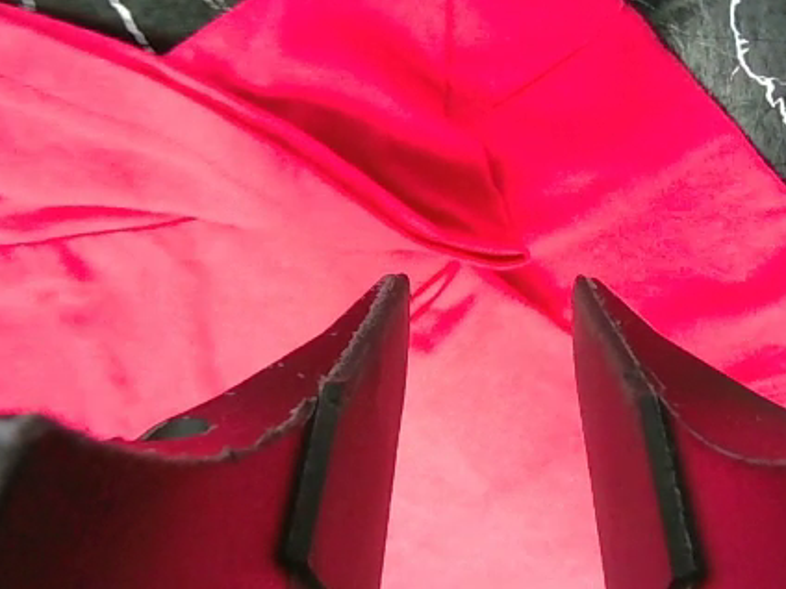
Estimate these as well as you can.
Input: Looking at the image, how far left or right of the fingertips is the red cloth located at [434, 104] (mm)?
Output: 14 left
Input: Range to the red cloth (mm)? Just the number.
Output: 184
